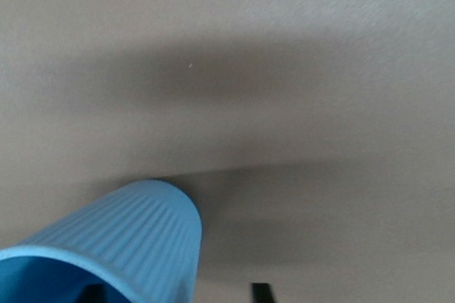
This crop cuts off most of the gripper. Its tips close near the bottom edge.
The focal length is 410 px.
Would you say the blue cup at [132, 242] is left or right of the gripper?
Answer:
It's left for the blue cup at [132, 242].
